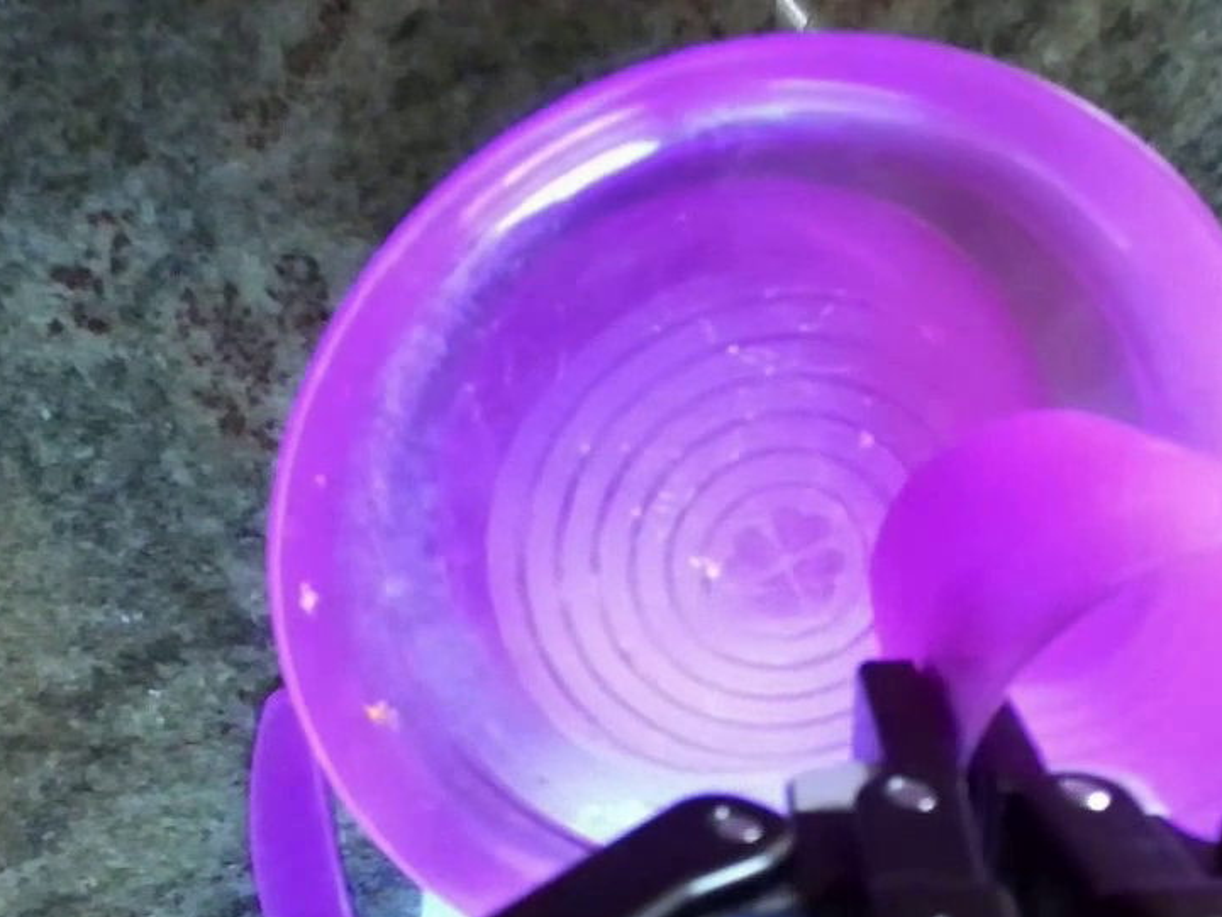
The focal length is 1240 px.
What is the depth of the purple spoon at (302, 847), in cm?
30.7
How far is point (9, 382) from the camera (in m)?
0.26
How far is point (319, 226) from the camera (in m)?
0.25
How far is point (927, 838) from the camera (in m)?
0.12
